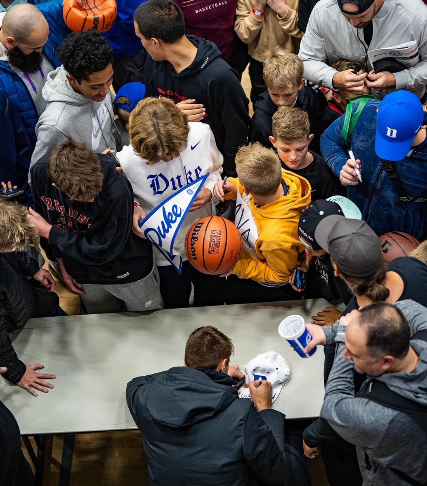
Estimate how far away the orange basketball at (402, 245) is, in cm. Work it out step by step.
Edges: (383, 256), (419, 241)
Physical size ≈ 21.0 cm
Size in the image = √((419 - 383)² + (256 - 241)²) = 39 px
Focal length ≈ 500 px
Distance = focal length × physical size / size in the image = 500 × 21.0 / 39 = 269.2 cm
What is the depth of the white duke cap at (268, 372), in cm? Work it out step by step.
Edges: (243, 373), (291, 373)
Physical size ≈ 26.2 cm
Size in the image = 291 - 243 = 48 px
Distance = focal length × physical size / size in the image = 500 × 26.2 / 48 = 272.9 cm
